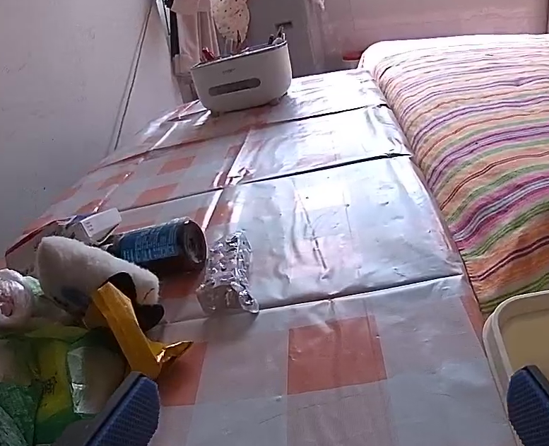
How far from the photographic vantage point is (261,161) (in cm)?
58.5

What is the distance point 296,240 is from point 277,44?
608 millimetres

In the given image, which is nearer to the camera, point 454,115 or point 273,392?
point 273,392

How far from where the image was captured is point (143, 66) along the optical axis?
1.469m

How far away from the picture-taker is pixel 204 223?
457 millimetres

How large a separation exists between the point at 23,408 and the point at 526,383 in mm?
270

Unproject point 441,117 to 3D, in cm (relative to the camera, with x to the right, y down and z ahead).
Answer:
(24.8, -16.2, 60.8)

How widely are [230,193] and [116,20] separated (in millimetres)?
1123

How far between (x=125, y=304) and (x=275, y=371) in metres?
0.100

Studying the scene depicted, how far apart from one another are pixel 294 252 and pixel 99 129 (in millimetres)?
1016

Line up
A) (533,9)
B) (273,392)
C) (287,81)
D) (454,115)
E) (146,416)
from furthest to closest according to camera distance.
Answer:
(533,9) → (287,81) → (454,115) → (273,392) → (146,416)

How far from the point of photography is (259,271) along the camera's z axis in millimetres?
351

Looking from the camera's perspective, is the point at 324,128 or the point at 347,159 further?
the point at 324,128

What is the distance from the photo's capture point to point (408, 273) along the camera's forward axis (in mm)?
298

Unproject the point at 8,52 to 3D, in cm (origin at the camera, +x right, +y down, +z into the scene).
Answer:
(-61.8, -39.0, 80.1)

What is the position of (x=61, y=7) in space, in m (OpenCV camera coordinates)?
(-0.606, -0.597, 0.998)

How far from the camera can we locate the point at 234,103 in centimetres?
88.9

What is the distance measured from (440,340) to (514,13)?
2.954 m

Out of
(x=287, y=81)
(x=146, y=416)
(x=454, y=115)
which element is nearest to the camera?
(x=146, y=416)

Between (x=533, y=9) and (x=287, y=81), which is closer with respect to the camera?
(x=287, y=81)

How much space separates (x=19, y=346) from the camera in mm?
273

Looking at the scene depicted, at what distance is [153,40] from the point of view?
1568 millimetres

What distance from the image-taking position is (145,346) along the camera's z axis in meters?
0.247
